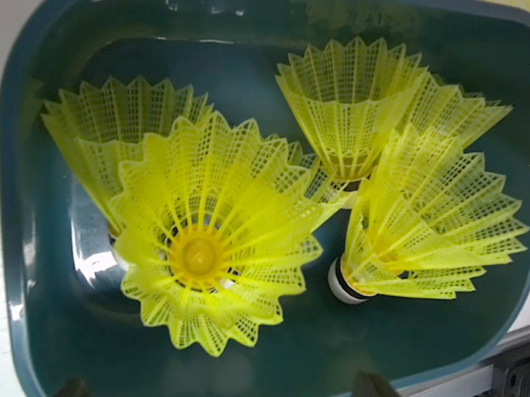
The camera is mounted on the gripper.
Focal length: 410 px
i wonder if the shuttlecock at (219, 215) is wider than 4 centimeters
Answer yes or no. Yes.
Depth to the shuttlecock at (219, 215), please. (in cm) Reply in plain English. Looks like 15.4 centimeters.
